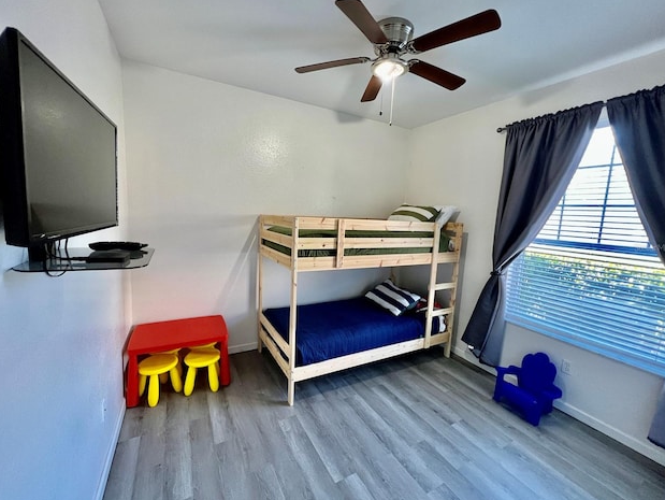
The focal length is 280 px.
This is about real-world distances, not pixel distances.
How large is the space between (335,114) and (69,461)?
321 centimetres

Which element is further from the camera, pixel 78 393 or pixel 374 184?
pixel 374 184

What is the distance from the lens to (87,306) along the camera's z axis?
1.30 metres

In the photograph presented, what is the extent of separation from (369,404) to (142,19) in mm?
3016

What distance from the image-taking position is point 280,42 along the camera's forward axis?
1820 millimetres

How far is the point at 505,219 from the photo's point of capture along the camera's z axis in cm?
238

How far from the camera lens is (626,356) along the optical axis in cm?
188

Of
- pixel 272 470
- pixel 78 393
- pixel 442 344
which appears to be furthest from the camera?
pixel 442 344

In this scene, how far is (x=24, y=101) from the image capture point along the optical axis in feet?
1.96

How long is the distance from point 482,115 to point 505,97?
231 millimetres

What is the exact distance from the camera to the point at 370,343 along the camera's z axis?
2.40m

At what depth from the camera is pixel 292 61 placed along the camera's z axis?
2.06m

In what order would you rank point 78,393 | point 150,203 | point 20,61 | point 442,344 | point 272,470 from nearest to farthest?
point 20,61 → point 78,393 → point 272,470 → point 150,203 → point 442,344

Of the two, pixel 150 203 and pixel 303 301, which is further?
pixel 303 301

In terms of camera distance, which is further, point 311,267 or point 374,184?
point 374,184

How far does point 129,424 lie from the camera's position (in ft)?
6.03

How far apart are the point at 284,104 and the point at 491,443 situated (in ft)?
10.7

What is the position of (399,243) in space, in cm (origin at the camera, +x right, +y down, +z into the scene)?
(59, -6, 245)

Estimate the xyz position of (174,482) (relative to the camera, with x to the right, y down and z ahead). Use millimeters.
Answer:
(-842, 1234, 1478)

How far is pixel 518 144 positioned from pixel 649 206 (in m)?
0.97

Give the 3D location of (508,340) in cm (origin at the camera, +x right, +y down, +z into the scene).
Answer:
(159, 81, 252)

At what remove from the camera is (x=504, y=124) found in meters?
2.51

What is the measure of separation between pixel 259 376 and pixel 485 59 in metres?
3.01
